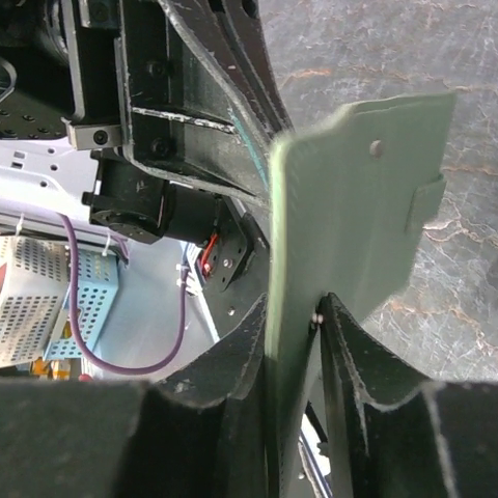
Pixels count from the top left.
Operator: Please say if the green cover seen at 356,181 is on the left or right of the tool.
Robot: Right.
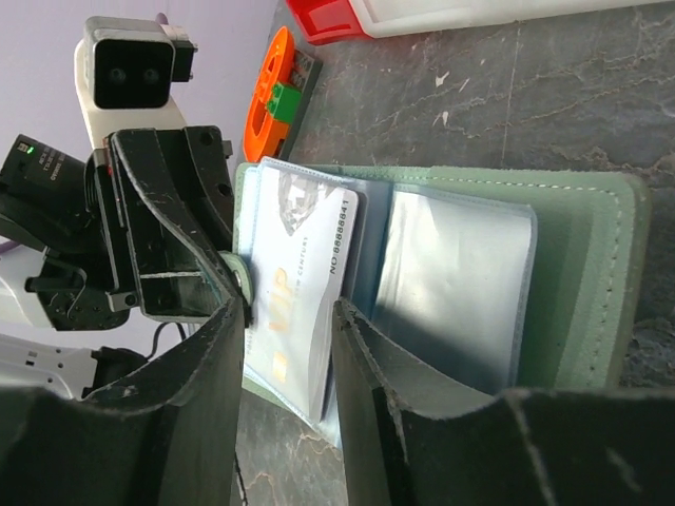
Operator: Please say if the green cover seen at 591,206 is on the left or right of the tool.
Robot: Right.
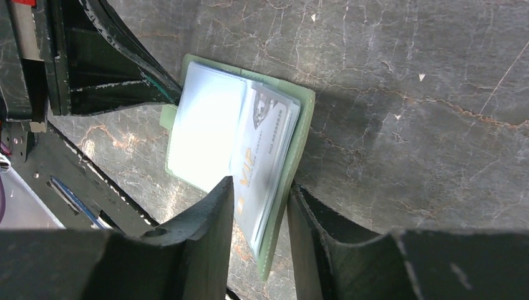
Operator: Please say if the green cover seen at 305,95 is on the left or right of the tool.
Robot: Right.
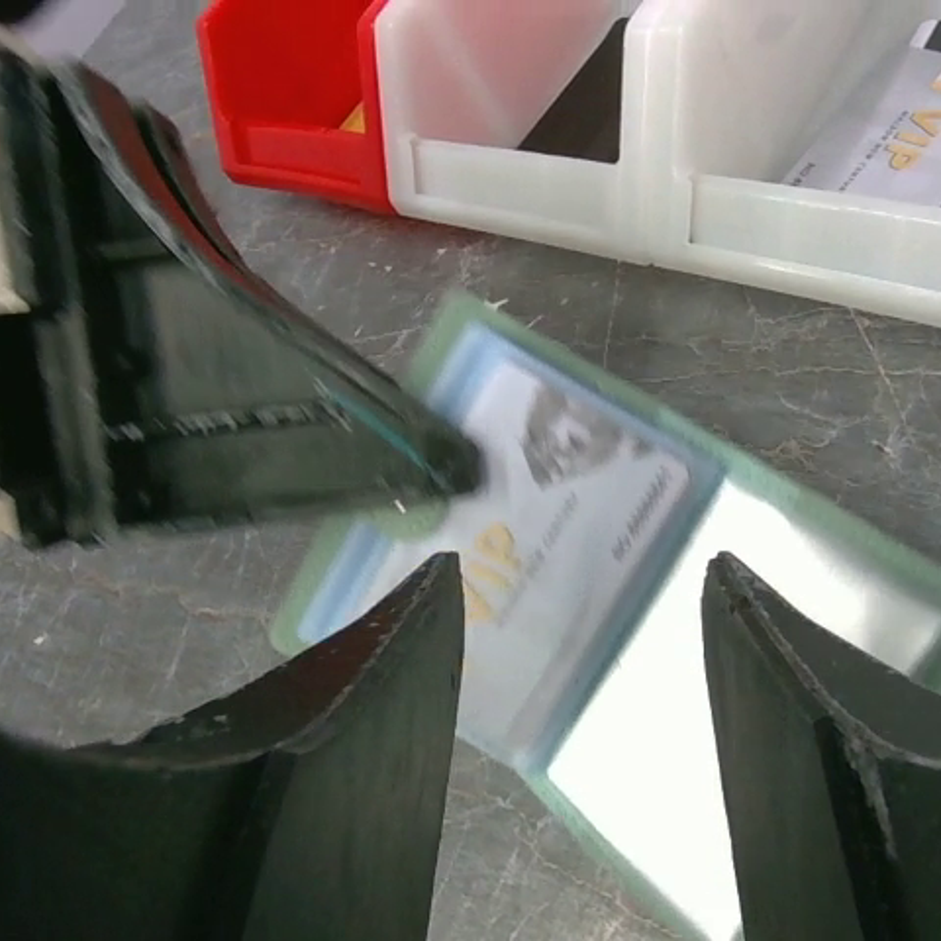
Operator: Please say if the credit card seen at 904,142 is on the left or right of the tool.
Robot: Right.
